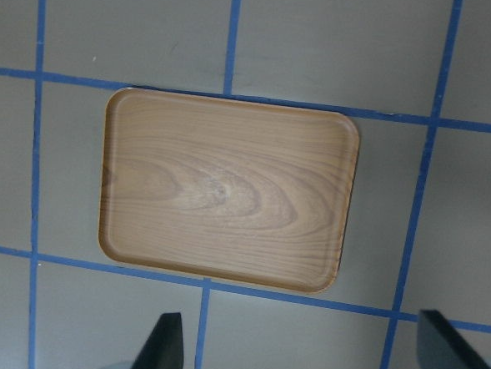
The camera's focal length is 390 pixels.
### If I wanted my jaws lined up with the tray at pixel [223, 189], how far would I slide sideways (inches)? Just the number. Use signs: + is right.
-2.7

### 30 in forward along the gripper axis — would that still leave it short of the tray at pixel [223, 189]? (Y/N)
N

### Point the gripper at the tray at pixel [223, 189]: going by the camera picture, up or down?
up

